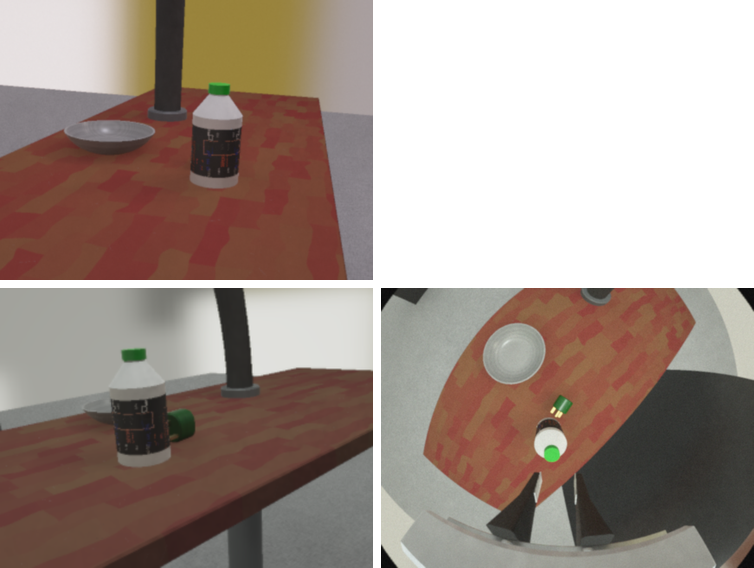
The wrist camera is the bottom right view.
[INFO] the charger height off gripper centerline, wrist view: up by 2 cm
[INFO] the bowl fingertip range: 32 cm
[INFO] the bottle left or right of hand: left
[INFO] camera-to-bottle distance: 26 cm
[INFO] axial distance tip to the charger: 22 cm
